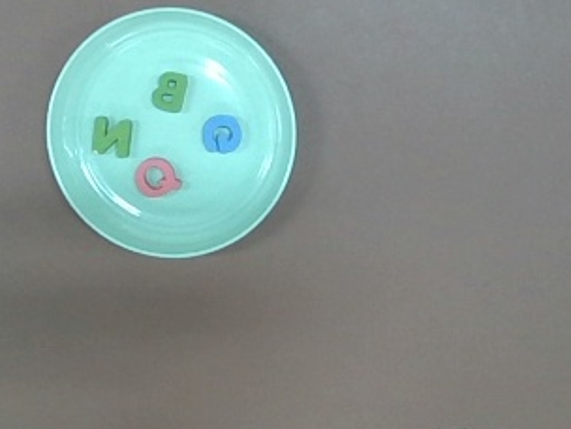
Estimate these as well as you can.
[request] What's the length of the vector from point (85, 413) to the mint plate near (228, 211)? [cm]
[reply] 22.3 cm.
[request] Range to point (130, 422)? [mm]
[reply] 644 mm.
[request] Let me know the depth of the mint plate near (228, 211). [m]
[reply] 0.600 m.
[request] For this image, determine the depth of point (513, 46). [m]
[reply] 0.585 m.
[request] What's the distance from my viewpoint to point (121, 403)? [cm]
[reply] 64.1 cm.
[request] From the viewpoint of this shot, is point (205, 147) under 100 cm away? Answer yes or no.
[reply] Yes.
